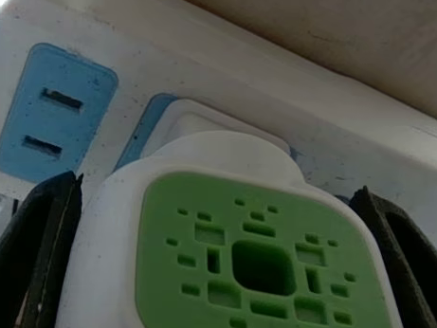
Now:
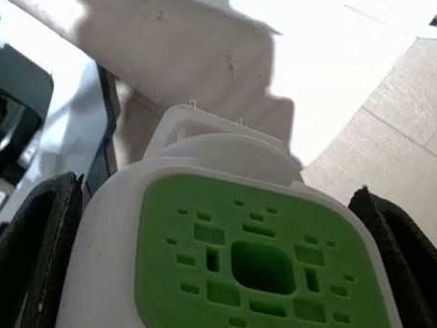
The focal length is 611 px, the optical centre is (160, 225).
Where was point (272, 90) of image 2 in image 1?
hidden
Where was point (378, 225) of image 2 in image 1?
on the gripper
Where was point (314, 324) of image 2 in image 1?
on the gripper
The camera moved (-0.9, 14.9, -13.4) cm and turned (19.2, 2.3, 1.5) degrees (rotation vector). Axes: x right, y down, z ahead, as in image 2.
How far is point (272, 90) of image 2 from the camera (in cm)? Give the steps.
Match in image 1: hidden, so can't triangulate
Depth ≈ 31.5 cm
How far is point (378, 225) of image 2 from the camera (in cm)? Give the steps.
Match in image 1: it moves with the camera, so can't triangulate
Depth ≈ 10.3 cm
